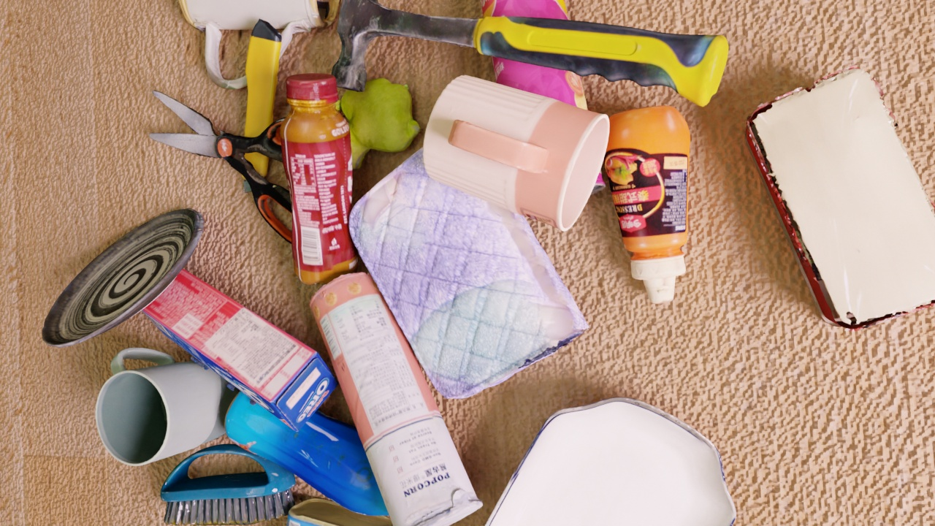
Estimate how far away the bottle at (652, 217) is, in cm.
51.8
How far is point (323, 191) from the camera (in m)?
0.54
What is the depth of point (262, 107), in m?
0.64
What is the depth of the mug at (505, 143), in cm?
45.2
